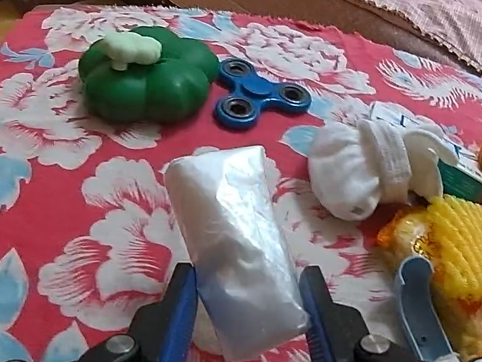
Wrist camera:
1. Which direction, right or left, would you tug the green lobed plastic toy to get it farther from the middle of the image?
left
2. To push the green lobed plastic toy away from the blue three-armed fidget spinner, which side of the green lobed plastic toy does my hand go on, left or right, from the camera's view?
right
